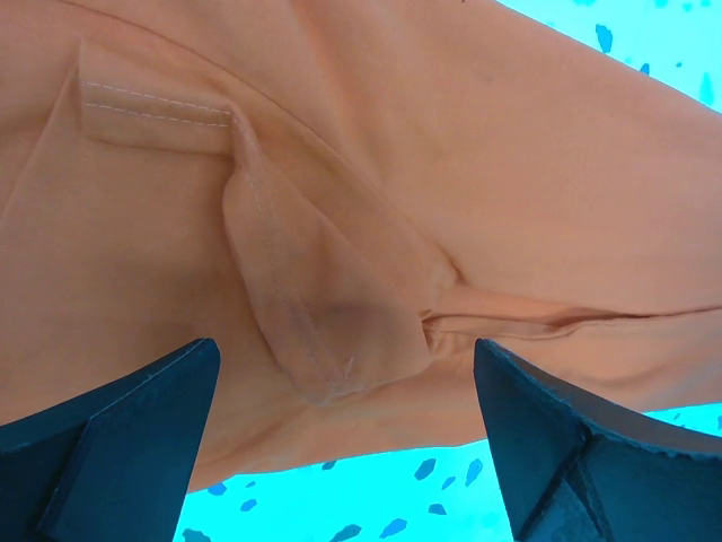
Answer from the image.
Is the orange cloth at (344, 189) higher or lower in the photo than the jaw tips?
higher
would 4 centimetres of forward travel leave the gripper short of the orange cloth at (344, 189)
yes
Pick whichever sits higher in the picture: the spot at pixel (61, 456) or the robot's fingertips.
the robot's fingertips
